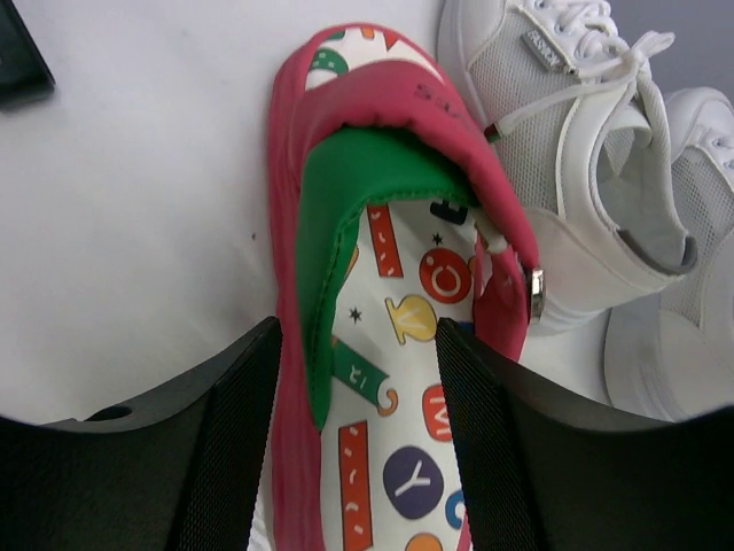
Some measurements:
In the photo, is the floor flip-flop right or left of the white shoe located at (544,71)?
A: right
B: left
B
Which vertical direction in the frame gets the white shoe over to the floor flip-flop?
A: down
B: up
A
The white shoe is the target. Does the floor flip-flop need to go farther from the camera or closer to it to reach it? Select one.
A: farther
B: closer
A
